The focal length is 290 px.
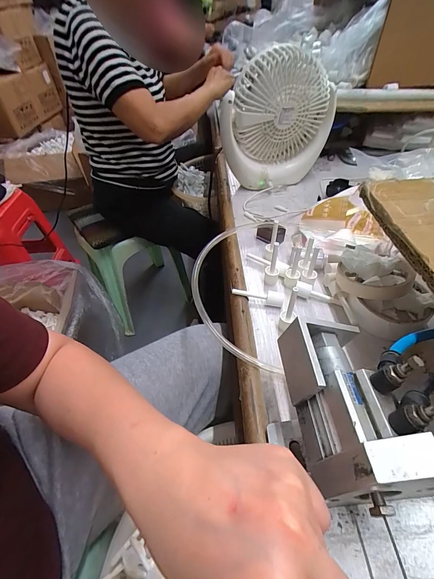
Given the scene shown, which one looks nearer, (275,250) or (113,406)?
(113,406)

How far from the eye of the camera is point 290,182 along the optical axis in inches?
22.58

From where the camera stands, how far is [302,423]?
21.4 cm

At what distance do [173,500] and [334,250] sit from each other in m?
0.359

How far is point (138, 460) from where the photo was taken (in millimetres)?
164

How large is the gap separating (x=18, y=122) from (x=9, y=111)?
0.077m

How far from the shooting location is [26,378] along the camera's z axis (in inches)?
9.94

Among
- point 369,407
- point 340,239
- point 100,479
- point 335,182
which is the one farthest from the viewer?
point 335,182

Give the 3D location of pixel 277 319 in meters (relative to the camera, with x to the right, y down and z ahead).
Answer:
(0.075, 0.037, 0.356)

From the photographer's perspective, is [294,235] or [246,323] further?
[294,235]

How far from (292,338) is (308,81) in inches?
18.41

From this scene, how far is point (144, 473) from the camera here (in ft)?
0.515

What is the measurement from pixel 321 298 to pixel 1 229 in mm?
1118

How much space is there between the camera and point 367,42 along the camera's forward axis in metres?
0.579

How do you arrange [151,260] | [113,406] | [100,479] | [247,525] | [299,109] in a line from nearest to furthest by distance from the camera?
1. [247,525]
2. [113,406]
3. [100,479]
4. [299,109]
5. [151,260]

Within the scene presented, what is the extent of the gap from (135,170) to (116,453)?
779mm

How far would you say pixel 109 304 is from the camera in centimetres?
84.2

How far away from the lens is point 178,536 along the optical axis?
130 mm

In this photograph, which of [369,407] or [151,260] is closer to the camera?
[369,407]

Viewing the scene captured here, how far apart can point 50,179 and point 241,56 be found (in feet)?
3.888

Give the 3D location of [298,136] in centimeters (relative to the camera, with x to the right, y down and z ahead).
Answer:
(15.2, -28.4, 54.0)

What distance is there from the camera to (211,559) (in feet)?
0.390

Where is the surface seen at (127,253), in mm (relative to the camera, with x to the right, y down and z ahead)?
(-298, -121, 969)
